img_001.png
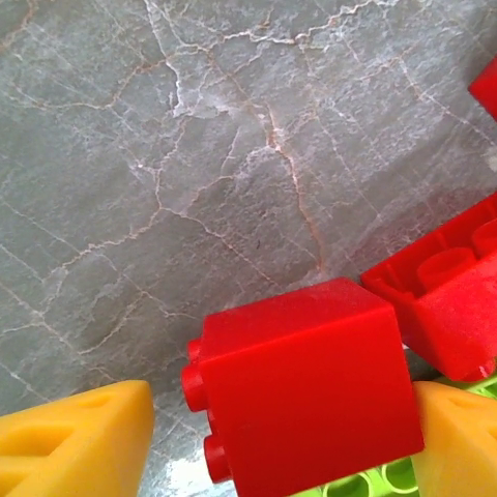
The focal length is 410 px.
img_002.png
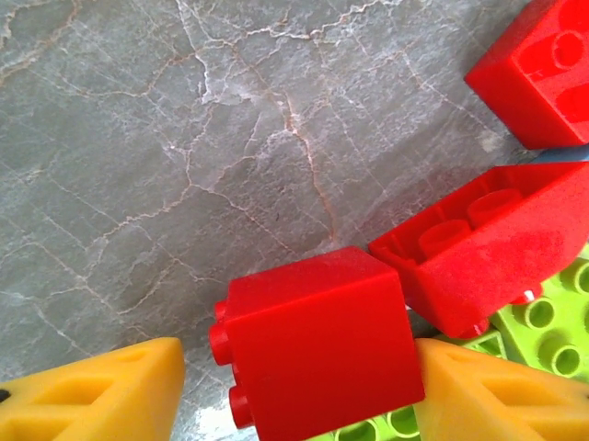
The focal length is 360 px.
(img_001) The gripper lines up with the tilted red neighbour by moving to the right.
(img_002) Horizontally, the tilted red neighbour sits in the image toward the right.
